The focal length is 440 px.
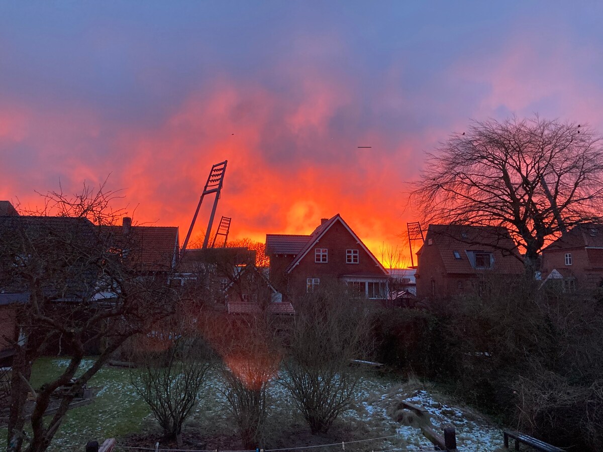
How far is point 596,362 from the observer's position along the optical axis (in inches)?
305

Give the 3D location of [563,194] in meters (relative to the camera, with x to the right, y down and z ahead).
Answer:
(11.17, -1.34, 18.55)

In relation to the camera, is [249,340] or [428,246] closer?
[249,340]

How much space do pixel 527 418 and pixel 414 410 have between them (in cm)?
262

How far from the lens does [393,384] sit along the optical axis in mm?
13570

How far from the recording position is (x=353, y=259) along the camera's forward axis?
34.5 metres

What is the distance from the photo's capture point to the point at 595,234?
18938mm

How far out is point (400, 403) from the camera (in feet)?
34.2

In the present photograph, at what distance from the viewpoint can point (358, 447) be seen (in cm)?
785

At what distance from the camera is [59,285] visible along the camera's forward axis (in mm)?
4461

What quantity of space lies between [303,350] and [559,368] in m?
5.33

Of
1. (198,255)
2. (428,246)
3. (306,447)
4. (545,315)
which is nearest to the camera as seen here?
(306,447)

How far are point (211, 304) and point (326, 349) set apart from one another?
4671mm

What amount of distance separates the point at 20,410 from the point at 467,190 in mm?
19019

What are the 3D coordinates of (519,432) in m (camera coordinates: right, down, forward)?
(4.08, 3.88, 8.16)

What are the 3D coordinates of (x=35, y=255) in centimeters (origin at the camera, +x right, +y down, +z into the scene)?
(-252, 28, 413)

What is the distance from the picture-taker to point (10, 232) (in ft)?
15.4

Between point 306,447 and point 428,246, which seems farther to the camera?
point 428,246

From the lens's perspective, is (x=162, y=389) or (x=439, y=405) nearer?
(x=162, y=389)

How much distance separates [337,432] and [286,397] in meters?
2.37

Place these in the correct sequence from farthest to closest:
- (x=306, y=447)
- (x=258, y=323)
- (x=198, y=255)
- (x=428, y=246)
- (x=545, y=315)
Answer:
1. (x=428, y=246)
2. (x=198, y=255)
3. (x=545, y=315)
4. (x=258, y=323)
5. (x=306, y=447)

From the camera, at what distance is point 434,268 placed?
3547 centimetres

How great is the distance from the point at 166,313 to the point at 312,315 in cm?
496
